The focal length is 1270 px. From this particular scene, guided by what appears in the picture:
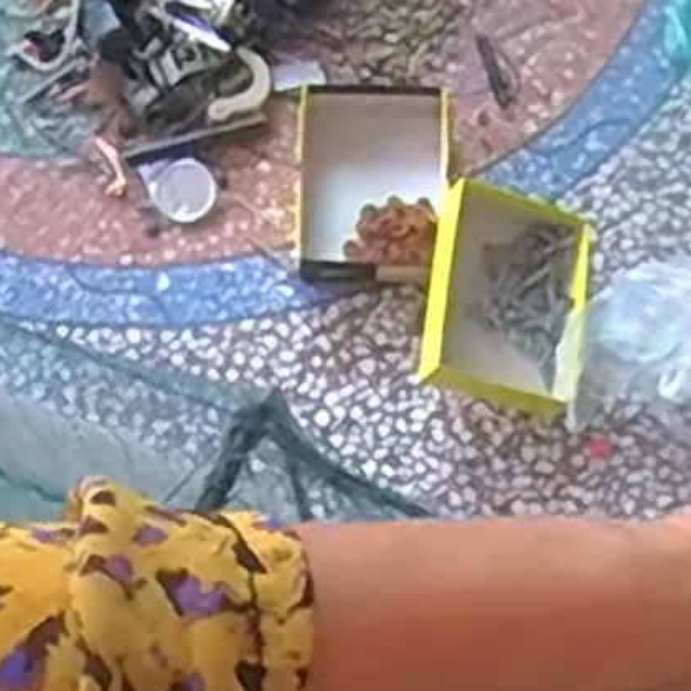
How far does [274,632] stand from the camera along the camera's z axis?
22.7cm

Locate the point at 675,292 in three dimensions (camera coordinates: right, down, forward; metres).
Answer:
(0.324, -0.052, 1.247)

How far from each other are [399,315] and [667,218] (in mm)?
317

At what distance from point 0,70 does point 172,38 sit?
0.21 meters

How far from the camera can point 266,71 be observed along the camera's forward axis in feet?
4.76

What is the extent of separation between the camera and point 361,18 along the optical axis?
1.51 metres

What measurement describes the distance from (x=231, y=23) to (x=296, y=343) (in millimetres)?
377

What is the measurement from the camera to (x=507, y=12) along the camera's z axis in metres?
1.52

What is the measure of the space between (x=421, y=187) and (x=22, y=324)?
45.7 centimetres

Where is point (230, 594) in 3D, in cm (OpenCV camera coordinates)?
(-2.1, 4.4, 22.4)

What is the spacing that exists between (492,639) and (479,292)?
1108mm

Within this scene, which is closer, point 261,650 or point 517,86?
point 261,650

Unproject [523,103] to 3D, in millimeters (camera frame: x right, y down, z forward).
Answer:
(205, -277, 1475)

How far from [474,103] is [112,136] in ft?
1.34

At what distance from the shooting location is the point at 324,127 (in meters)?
1.43

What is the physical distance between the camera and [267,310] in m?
1.37

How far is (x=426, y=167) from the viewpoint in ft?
4.66

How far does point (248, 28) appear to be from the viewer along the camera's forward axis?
1.46 m

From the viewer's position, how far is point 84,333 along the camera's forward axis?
1364mm

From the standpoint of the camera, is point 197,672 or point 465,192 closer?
point 197,672

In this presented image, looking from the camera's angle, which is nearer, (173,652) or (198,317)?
(173,652)
